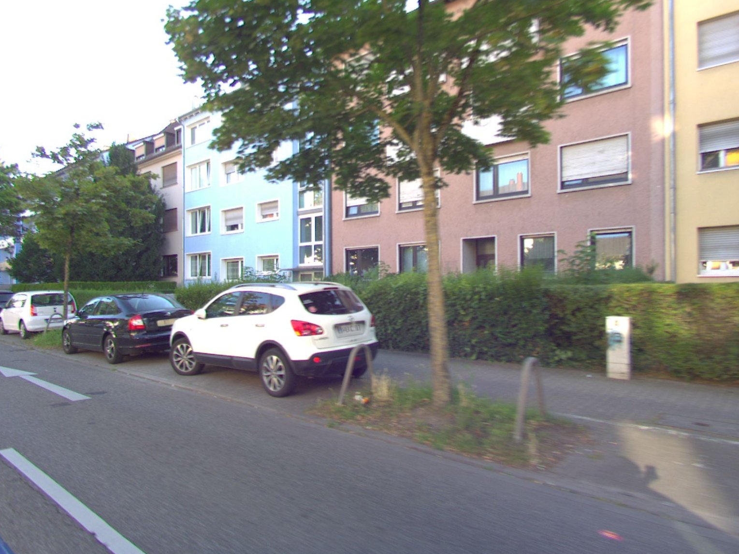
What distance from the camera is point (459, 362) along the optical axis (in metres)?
9.51

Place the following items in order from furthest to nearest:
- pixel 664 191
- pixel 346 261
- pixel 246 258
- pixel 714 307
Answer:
pixel 246 258
pixel 346 261
pixel 664 191
pixel 714 307

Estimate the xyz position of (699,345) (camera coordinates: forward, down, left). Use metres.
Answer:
(7.16, 0.96, -4.77)

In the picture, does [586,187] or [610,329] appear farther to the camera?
[586,187]

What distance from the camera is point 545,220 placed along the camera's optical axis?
16131 millimetres

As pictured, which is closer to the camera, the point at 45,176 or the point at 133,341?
the point at 133,341

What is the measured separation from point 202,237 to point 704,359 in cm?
2743

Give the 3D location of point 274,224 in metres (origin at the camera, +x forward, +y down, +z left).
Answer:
(24.77, -2.64, 4.90)

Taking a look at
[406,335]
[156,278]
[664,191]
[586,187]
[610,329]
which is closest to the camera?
[610,329]

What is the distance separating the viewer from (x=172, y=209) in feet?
105

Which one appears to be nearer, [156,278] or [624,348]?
[624,348]

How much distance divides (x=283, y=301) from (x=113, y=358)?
5118 mm

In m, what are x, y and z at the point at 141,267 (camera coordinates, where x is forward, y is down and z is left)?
(29.55, -0.55, 14.19)

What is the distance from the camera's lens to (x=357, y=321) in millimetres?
6988

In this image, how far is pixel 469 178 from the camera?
705 inches

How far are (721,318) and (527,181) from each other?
10557 mm

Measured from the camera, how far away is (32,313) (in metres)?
14.6

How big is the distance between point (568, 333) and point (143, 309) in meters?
8.37

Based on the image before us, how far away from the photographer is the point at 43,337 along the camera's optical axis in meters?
14.0

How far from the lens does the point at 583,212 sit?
15.4 m

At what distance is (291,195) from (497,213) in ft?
35.9

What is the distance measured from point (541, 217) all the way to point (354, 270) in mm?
9720

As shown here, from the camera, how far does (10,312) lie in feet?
51.0
